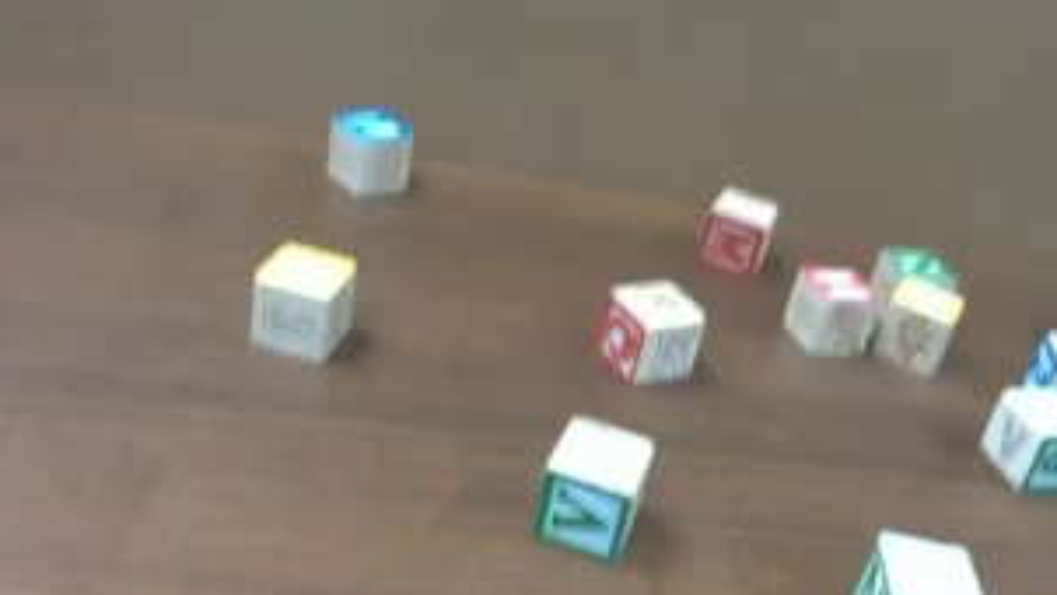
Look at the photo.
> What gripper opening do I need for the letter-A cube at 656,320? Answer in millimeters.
About 40 millimeters.
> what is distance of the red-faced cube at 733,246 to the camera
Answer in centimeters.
Somewhere near 56.7 centimeters.
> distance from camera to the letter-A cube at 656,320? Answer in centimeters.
I'd estimate 45.6 centimeters.
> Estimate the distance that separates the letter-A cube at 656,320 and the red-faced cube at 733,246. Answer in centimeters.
Straight line: 12.3 centimeters.
